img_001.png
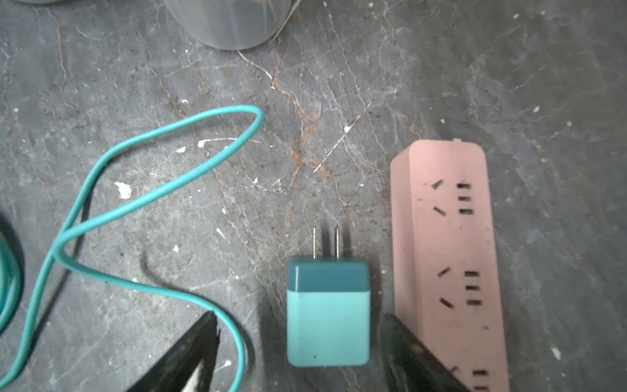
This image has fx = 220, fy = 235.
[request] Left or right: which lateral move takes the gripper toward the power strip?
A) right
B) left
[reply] A) right
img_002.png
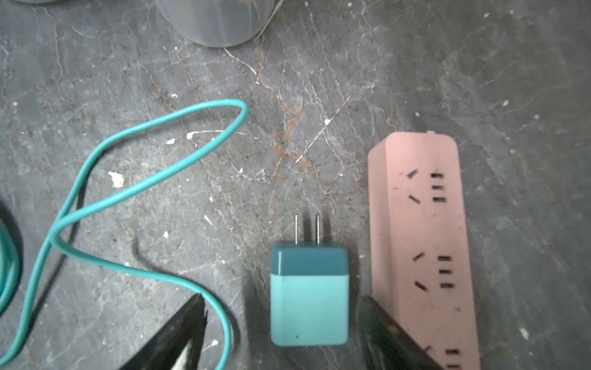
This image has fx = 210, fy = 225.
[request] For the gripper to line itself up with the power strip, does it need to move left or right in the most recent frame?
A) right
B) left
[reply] A) right
